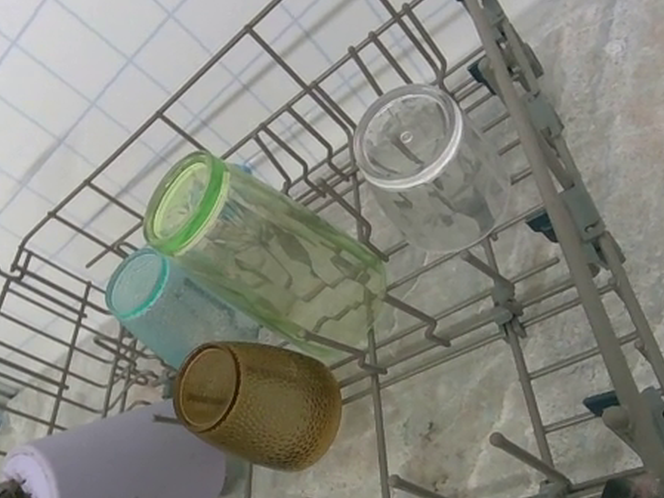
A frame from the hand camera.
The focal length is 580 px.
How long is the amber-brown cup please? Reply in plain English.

I'd say 0.10 m.

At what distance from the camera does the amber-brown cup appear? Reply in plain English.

Roughly 0.30 m from the viewpoint.

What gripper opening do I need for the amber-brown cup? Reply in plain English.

I'd put it at 0.06 m.

